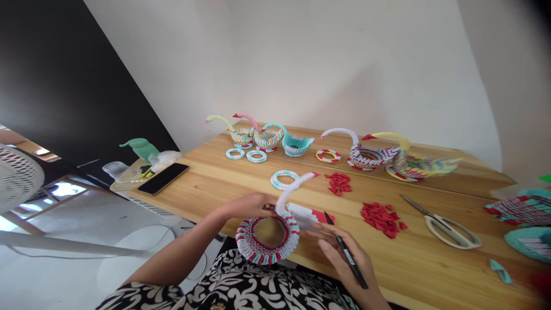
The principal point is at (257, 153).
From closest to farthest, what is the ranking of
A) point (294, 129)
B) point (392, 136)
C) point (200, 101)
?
point (392, 136), point (200, 101), point (294, 129)

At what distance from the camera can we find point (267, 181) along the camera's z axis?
1.536ft

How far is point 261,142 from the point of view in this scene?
587 millimetres

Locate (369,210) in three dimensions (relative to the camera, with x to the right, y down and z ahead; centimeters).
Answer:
(30.9, 20.7, 37.2)

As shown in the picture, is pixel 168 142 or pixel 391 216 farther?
pixel 168 142

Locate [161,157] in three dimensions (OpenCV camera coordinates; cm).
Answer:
(-40.6, 2.0, 57.4)

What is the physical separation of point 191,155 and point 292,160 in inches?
17.60

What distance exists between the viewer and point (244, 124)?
0.928 m

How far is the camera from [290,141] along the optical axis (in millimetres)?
613

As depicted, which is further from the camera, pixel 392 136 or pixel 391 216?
pixel 392 136

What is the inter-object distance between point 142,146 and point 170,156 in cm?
12.6

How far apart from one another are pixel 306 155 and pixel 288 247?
45.3 centimetres

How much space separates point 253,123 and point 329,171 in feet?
1.289

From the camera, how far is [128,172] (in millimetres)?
567

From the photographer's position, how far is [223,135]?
773 millimetres

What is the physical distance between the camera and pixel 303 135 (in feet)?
2.839

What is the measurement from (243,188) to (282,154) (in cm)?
28.4

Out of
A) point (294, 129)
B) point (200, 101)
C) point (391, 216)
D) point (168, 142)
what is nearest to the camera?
point (391, 216)

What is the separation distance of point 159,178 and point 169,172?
4.0cm

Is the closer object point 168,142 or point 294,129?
point 294,129

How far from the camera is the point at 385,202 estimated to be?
1.324ft

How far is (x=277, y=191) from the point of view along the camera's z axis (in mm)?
430

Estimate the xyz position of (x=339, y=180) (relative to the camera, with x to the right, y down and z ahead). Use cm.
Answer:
(28.6, 12.2, 46.9)
